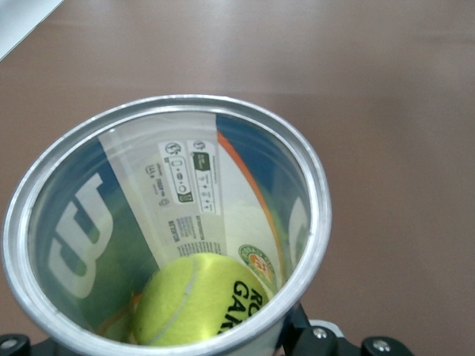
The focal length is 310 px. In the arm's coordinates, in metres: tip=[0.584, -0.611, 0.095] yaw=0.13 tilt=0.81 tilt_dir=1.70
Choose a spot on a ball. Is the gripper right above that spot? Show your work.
Ball: pixel (194, 305)
Going straight down, the gripper lands at: (204, 309)
Error right in the picture: about -0.002 m
Error up in the picture: about -0.010 m
Picture right, in the arm's axes = (cos(yaw), sin(yaw)) = (cos(0.13), sin(0.13)) = (0.992, 0.130)
Picture up, in the arm's axes = (-sin(yaw), cos(yaw)) = (-0.130, 0.992)
Move = error right * picture right + error up * picture up = -0.002 * (0.992, 0.130) + (-0.010) * (-0.130, 0.992) = (-0.001, -0.010) m
Target = tip + move = (0.584, -0.611) + (-0.001, -0.010) = (0.583, -0.621) m
Distance to move = sqrt((-0.001)^2 + (-0.010)^2) = 0.010 m
Lined up (within 0.02 m)? 0.010 < 0.02, so yes
